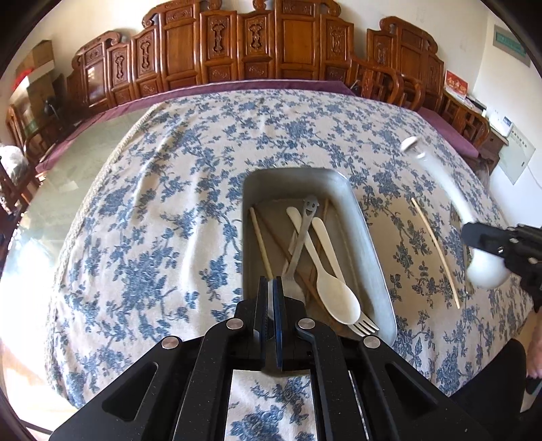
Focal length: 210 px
The fork at (x=364, y=326) or the blue-flowered tablecloth at (x=169, y=204), which one's closer? Answer: The fork
Guess how far the metal tray at (x=366, y=237) is from the lens. Answer: Approximately 0.189 m
Between the pale spoon at (x=339, y=299) and the surface at (x=187, y=102), which is nearer the lens? Answer: The pale spoon at (x=339, y=299)
Give me the depth of the lone chopstick at (x=438, y=250). Answer: Approximately 0.232 m
Please report the distance between the lens and the surface at (x=429, y=145). Answer: Approximately 0.423 m
